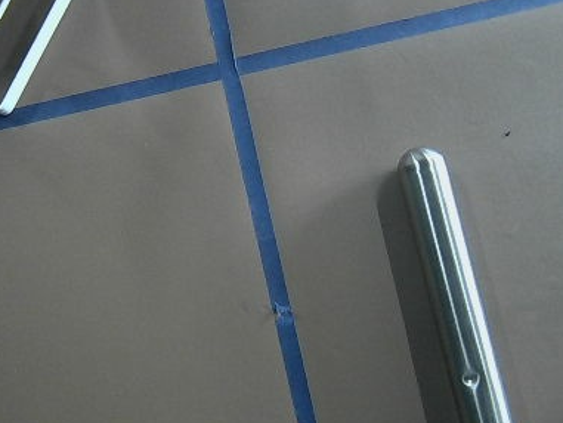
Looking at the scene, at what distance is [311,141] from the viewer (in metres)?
0.370

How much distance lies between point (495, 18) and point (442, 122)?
0.203 ft

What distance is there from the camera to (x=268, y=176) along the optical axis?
0.368 metres

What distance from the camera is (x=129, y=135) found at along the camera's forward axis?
366mm

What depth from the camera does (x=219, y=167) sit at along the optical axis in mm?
367

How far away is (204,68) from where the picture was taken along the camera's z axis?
1.213 ft

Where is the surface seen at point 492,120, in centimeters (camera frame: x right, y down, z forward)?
(11.1, -4.8, 37.5)

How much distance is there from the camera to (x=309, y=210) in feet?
1.207

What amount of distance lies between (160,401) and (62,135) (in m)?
0.152

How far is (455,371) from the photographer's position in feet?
1.150

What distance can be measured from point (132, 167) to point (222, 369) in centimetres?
11.8

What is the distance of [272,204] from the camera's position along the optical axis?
1.205 feet

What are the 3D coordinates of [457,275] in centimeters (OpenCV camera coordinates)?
(8.7, 3.2, 35.0)

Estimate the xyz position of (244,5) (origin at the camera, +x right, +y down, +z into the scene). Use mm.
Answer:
(-20, -111, 372)

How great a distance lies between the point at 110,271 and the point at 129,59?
0.375 feet

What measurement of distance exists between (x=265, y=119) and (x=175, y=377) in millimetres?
146

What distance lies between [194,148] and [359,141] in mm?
88

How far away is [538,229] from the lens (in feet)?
1.222
